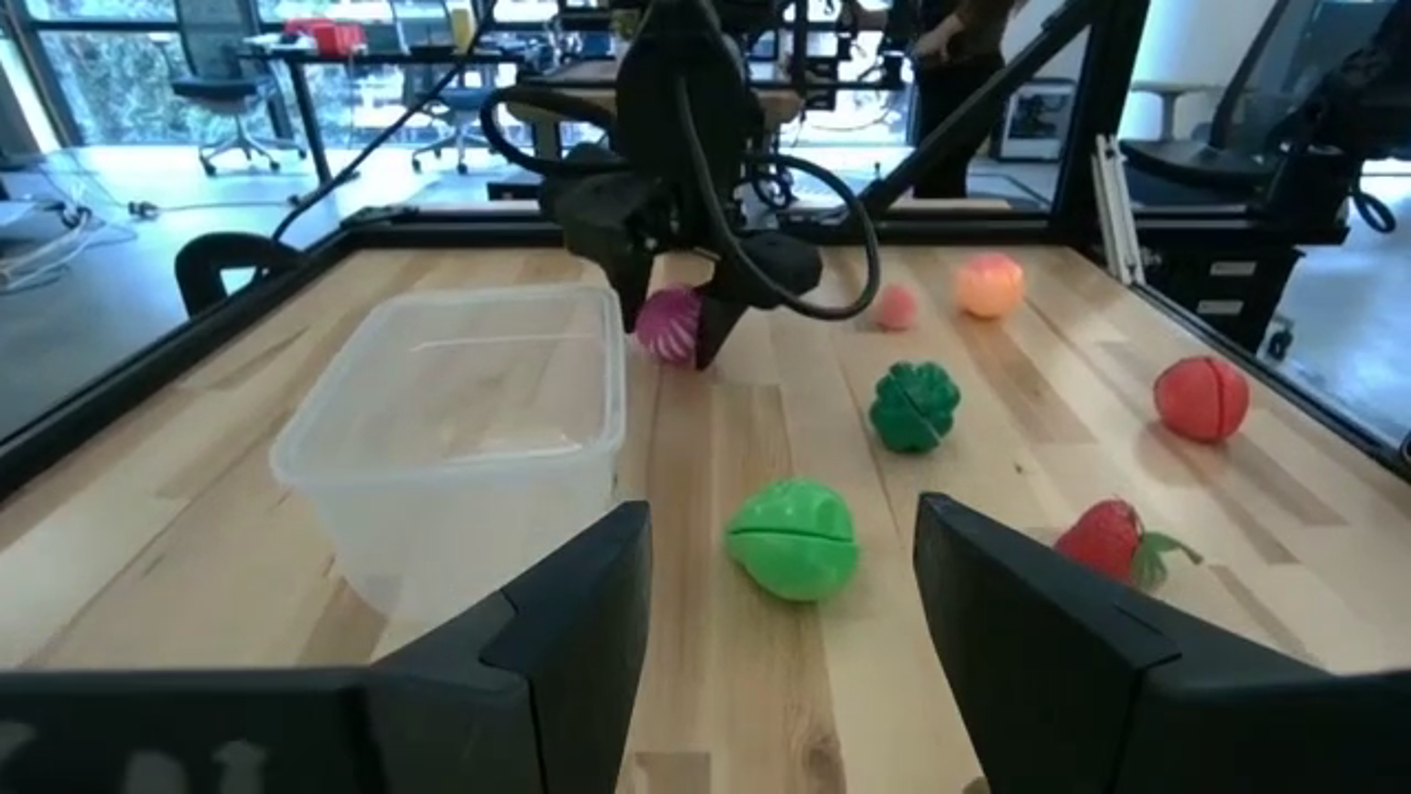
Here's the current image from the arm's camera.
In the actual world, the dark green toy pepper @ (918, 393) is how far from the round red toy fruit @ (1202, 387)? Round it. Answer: Looks like 7in.
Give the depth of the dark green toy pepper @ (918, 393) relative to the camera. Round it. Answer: That's 15in.
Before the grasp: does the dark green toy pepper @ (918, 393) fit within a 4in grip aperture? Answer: yes
